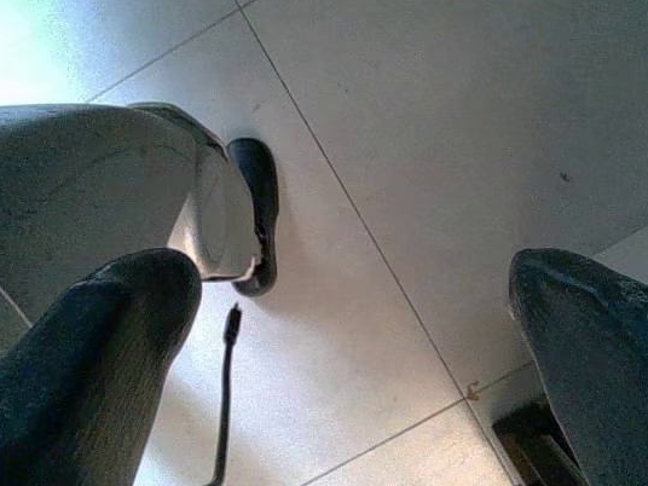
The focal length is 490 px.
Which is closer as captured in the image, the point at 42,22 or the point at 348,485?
the point at 42,22

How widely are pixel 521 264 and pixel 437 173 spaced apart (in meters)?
0.520

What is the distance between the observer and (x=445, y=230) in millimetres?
610

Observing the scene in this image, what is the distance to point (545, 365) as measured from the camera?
3.51 inches

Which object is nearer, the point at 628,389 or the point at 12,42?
the point at 628,389

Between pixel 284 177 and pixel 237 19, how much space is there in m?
0.192

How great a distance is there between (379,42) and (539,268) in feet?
1.774

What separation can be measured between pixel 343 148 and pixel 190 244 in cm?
37.4

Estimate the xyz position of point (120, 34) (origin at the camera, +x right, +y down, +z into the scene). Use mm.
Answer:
(-241, -247, 578)

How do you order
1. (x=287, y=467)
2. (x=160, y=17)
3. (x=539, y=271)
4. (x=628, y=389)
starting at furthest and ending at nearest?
1. (x=287, y=467)
2. (x=160, y=17)
3. (x=539, y=271)
4. (x=628, y=389)

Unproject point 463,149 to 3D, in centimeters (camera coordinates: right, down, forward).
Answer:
(17.1, -11.5, 59.1)

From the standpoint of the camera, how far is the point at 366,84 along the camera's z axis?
1.903ft

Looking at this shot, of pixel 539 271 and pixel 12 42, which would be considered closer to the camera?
pixel 539 271

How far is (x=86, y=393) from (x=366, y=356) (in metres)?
0.604

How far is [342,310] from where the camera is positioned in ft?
2.085

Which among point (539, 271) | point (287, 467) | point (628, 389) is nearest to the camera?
point (628, 389)

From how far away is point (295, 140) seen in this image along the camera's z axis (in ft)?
1.956

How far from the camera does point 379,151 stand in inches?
23.42

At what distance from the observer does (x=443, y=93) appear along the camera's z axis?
0.579 m

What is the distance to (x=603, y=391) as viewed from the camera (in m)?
0.071

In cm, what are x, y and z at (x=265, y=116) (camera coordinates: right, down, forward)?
(-7.1, -15.3, 59.2)

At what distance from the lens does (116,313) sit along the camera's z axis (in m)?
0.071

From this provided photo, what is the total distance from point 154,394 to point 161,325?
1.2 cm
